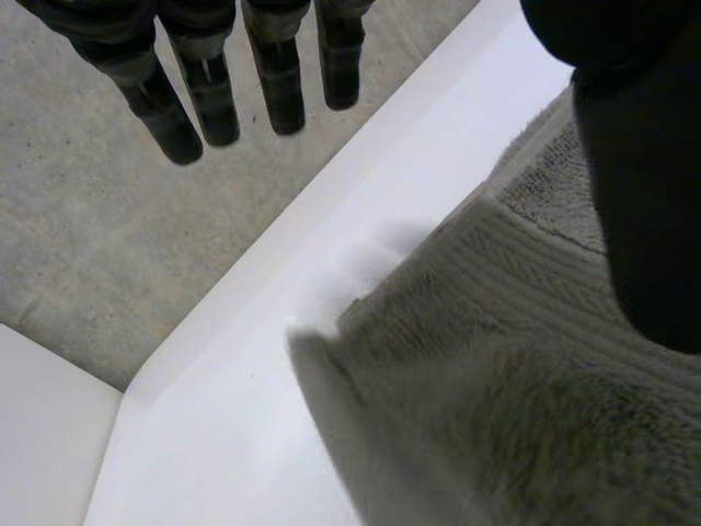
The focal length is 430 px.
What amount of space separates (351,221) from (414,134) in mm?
106

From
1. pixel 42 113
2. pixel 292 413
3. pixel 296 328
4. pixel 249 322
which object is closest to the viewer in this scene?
pixel 292 413

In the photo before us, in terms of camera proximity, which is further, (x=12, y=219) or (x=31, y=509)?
(x=12, y=219)

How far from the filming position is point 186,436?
0.953 ft

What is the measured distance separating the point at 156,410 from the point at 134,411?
71 millimetres

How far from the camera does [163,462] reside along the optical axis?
0.954ft

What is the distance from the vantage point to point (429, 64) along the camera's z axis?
1.689ft

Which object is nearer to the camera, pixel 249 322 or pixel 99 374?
pixel 249 322

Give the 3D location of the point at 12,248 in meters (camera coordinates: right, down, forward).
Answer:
(-0.369, -0.020, 0.464)

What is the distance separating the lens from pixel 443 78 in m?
0.437

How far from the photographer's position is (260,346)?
0.995 ft

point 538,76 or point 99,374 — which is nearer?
point 538,76

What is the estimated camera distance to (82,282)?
0.495m

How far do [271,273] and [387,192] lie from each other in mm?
140

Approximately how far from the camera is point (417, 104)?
437mm

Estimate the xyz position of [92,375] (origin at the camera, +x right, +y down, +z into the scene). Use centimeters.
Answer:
(-31.7, 13.3, 52.3)

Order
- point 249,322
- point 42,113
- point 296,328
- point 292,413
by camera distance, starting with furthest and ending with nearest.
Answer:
point 42,113 → point 249,322 → point 296,328 → point 292,413

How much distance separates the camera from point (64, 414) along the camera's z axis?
424mm

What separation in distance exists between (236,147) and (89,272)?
22.4 centimetres

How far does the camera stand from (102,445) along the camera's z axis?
1.391 feet

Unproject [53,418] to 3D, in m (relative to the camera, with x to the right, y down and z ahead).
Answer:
(-0.288, 0.146, 0.412)

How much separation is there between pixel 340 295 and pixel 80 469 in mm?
308

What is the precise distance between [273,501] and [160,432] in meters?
0.196
